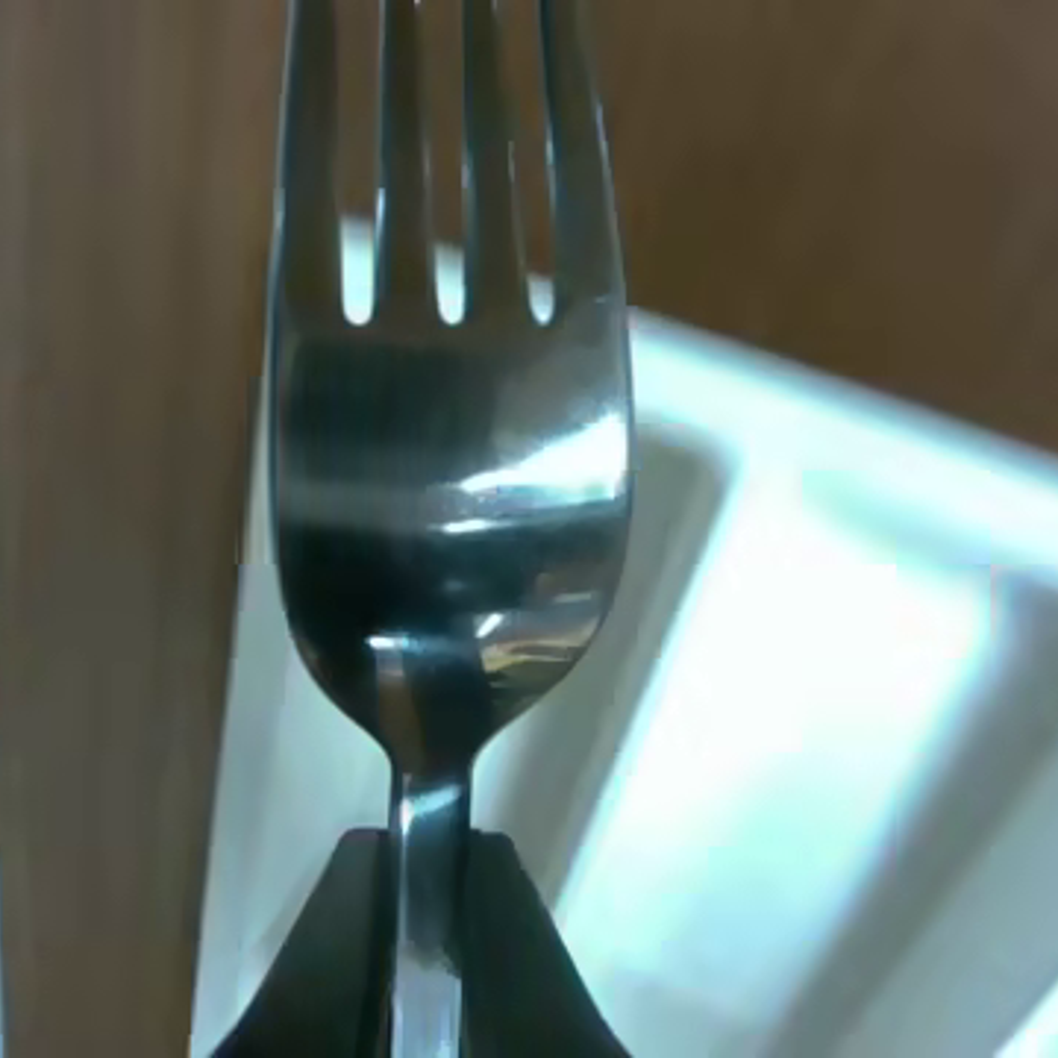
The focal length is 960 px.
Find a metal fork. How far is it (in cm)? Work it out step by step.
Pixel: (448, 424)
Opposite edges: (277, 529), (627, 529)
Size in the image = 627 − 277 = 350 px
Real size ≈ 3.1 cm
Depth = focal length × real size / size in the image = 960 × 3.1 / 350 = 8.5 cm
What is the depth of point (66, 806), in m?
0.467
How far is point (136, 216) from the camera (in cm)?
30.9
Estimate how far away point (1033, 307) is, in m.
0.201
